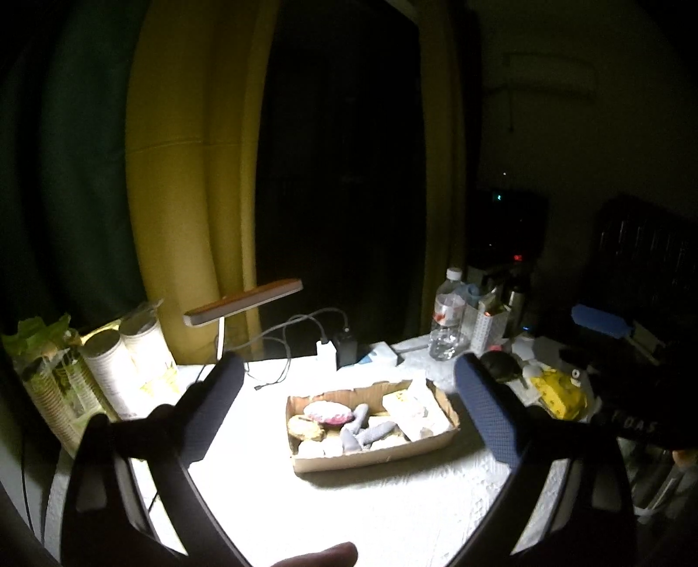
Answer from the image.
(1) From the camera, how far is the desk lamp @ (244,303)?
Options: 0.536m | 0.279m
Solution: 0.279m
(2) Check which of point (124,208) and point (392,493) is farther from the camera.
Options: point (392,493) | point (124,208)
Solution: point (124,208)
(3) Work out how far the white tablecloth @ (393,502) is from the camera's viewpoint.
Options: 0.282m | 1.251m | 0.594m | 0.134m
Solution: 0.282m
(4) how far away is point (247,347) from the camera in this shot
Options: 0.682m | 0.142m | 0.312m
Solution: 0.682m
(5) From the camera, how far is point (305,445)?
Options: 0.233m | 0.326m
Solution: 0.326m
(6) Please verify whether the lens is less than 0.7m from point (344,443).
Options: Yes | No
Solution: Yes
